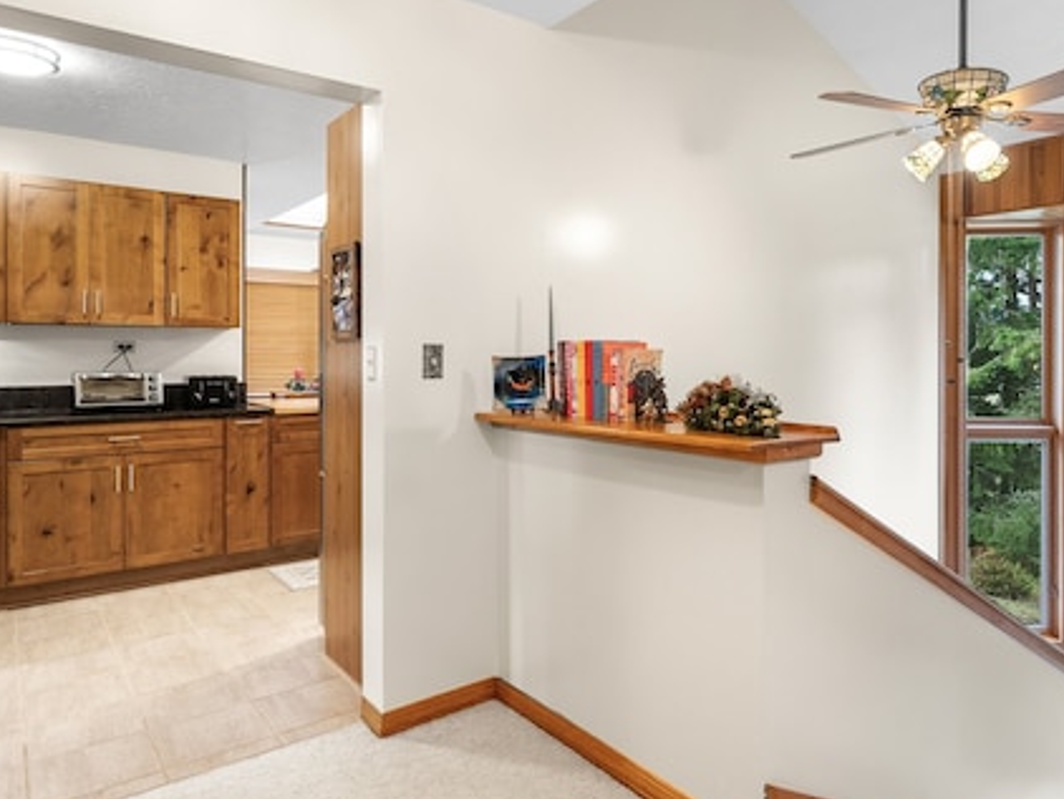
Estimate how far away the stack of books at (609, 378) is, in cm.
252.0
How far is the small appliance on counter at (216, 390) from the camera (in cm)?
480.1
